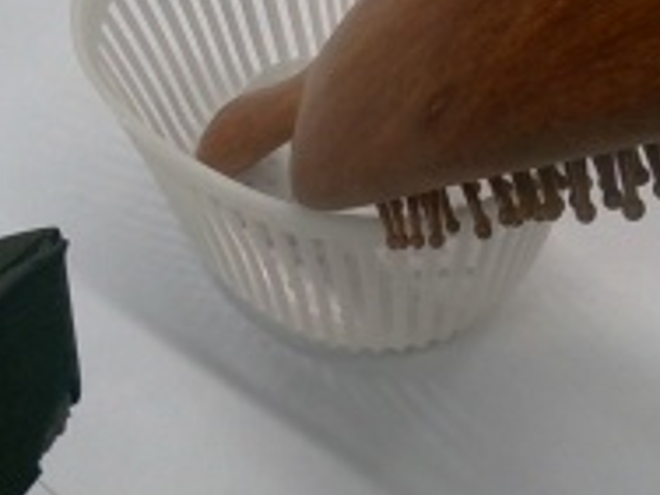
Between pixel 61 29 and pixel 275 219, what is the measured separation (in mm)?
209

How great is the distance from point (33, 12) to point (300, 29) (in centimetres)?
14.2

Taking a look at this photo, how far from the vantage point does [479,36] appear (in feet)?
0.33

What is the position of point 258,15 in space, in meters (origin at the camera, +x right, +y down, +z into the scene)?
(-0.024, -0.078, 0.254)

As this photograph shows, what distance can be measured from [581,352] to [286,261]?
0.343 feet

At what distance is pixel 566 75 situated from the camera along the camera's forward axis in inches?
3.23

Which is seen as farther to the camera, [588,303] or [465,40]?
[588,303]

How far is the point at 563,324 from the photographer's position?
0.24 meters

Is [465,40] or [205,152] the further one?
[205,152]

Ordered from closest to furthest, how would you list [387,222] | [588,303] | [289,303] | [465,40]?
[465,40] → [387,222] → [289,303] → [588,303]

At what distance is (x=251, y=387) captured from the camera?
242mm

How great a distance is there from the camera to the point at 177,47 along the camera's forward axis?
240 mm

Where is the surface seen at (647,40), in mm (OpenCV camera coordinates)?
(31, -20, 72)

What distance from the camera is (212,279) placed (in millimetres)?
262

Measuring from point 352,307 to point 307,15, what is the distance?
10.4 centimetres

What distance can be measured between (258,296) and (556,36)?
15.6cm

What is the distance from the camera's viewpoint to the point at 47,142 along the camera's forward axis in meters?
0.30

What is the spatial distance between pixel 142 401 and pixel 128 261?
0.168 ft

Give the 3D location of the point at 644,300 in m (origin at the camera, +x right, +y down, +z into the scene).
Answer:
(0.102, 0.017, 0.242)

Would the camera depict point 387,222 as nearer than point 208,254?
Yes

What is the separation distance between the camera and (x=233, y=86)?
265 mm

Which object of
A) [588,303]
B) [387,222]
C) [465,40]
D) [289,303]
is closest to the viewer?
[465,40]

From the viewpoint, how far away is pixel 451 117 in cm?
10.3
